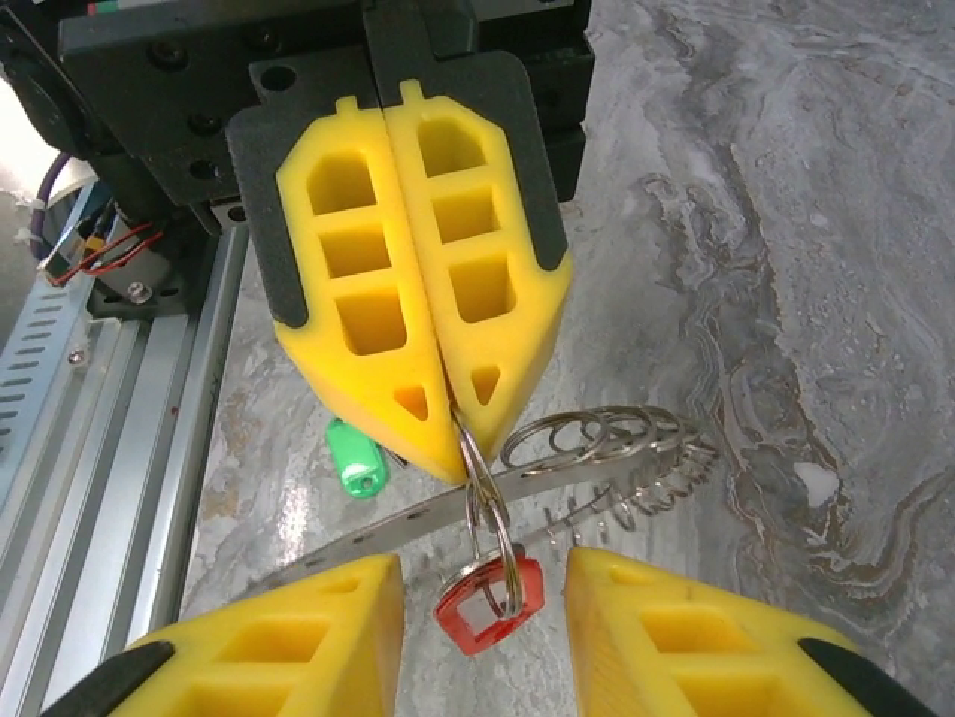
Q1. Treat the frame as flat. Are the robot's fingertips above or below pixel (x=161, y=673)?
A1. above

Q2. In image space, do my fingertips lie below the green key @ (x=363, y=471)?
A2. yep

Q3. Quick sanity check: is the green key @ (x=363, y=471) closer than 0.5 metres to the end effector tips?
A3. yep

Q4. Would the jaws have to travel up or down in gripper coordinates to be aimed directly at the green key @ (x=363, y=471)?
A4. down

